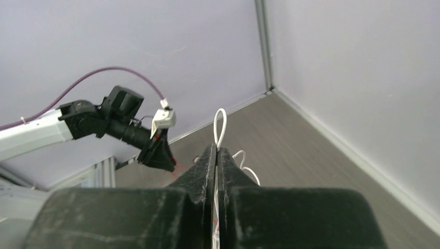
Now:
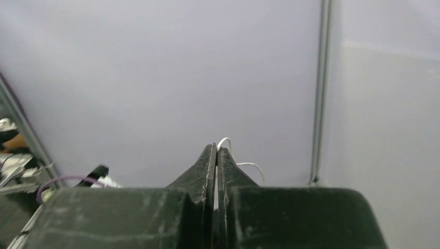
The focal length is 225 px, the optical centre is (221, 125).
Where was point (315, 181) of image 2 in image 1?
[270, 90]
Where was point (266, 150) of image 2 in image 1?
[212, 67]
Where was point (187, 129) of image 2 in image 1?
[109, 61]
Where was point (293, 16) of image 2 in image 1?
out of view
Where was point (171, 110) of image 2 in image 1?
[78, 40]
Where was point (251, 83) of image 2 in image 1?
out of view
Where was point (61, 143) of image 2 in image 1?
out of view
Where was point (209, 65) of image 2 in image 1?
out of view
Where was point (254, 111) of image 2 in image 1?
[183, 22]
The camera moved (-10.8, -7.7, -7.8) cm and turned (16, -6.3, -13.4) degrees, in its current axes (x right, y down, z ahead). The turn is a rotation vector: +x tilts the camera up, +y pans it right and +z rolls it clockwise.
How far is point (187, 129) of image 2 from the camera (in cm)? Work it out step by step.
In image 1: (109, 61)
Lens distortion: small
Corrected for the turn = (109, 61) rotated by (-16, 6.3, 13.4) degrees = (152, 107)
Disparity in x = 152 - 187 = -35 px
Pixels from centre = 152 - 221 = -69 px
Depth = (focal length * move right - pixels from centre * move ahead) / disparity = (225 * (-10.8) - (-69) * (-7.8)) / (-35) = (-2430 - 538.2) / (-35) = -2968.2 / (-35) = 84.8 cm
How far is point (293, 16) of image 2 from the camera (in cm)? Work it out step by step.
In image 1: out of view, so can't triangulate
Depth ~ 73.3 cm
